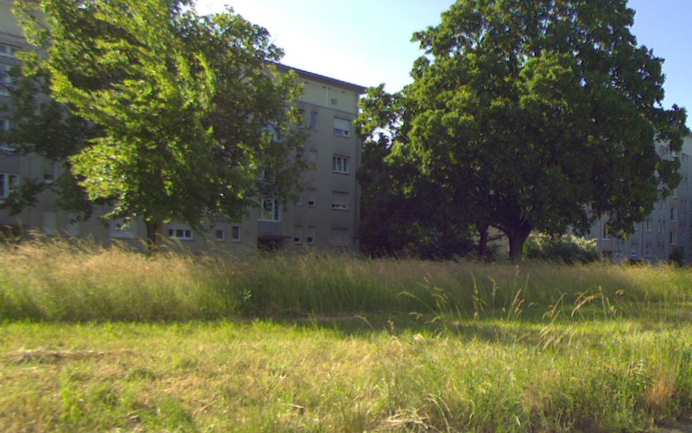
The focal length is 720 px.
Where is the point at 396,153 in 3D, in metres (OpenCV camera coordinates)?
(2.44, -2.81, 34.07)

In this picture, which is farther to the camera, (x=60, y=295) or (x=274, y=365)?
(x=60, y=295)

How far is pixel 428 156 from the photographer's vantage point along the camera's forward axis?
105 ft

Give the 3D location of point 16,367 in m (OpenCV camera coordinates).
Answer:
(-2.88, 1.30, 6.77)

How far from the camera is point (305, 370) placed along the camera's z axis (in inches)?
278

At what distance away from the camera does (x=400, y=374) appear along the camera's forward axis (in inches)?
263

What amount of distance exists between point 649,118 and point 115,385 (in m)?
33.5

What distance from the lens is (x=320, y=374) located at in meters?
6.67

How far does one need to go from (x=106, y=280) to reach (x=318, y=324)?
3392 mm

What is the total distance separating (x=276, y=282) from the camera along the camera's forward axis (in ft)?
44.3

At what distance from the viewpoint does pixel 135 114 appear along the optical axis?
1623cm

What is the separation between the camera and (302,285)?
13898 mm

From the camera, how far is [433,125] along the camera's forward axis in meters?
32.2

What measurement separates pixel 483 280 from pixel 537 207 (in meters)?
15.1

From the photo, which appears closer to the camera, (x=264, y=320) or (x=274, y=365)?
(x=274, y=365)

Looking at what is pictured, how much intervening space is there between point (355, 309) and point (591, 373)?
7.47 m

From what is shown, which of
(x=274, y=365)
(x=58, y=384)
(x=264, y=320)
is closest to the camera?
(x=58, y=384)

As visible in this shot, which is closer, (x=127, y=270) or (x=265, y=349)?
(x=265, y=349)

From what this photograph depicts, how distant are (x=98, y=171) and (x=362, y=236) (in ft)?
114

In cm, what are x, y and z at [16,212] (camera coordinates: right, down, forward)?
(-1360, -8, 3249)

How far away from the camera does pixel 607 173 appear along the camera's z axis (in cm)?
3303

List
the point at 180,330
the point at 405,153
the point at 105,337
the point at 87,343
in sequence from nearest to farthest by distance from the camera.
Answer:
the point at 87,343 → the point at 105,337 → the point at 180,330 → the point at 405,153

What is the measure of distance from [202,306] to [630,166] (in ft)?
88.0
